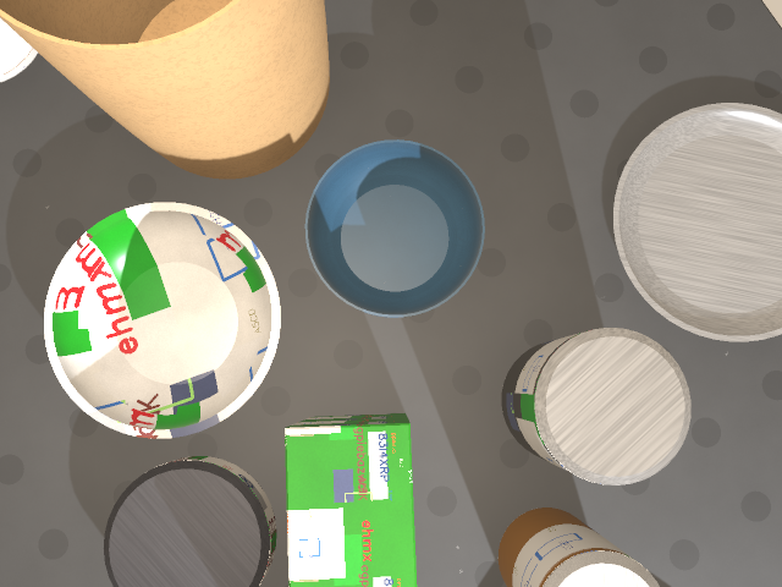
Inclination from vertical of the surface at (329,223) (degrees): 39
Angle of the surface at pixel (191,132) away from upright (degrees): 1
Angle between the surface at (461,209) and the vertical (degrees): 34
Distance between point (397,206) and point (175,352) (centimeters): 15
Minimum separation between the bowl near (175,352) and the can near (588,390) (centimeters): 12
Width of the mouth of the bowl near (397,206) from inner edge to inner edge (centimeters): 9
